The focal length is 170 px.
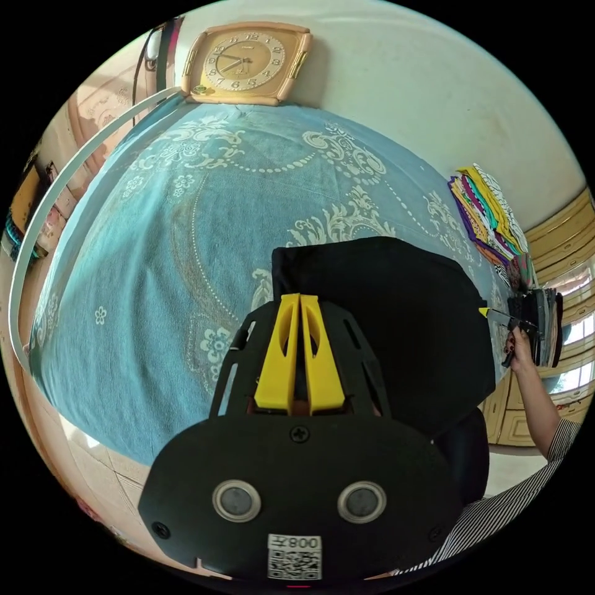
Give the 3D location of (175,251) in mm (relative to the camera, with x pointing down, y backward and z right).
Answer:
(-78, -218, -189)

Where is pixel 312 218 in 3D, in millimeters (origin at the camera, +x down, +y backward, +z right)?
(-156, -301, 23)

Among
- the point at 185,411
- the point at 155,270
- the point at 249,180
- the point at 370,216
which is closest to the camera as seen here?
the point at 185,411

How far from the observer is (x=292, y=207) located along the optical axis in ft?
0.97

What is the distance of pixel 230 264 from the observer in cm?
23.7

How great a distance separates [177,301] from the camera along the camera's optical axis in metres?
0.20

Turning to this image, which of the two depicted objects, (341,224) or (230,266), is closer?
(230,266)

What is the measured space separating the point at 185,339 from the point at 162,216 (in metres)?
0.22

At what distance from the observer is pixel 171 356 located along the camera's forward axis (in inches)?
7.15

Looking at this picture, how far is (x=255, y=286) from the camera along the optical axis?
0.785 feet

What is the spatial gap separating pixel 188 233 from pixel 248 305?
0.16 metres

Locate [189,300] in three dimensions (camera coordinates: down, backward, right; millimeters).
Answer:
(-3, -208, -149)

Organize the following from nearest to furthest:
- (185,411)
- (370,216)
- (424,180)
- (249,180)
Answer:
(185,411) < (249,180) < (370,216) < (424,180)

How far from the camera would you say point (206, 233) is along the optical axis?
0.780ft

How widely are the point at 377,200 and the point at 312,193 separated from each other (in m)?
0.18

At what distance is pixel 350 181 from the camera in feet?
1.21

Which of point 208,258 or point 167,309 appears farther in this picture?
point 208,258

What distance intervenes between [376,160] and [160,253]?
674 millimetres

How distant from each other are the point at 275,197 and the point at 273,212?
4.0cm

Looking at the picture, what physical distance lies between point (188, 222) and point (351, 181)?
0.39 metres

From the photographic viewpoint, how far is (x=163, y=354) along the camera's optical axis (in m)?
0.18

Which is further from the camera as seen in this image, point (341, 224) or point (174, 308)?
point (341, 224)

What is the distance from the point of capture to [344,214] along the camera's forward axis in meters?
0.33
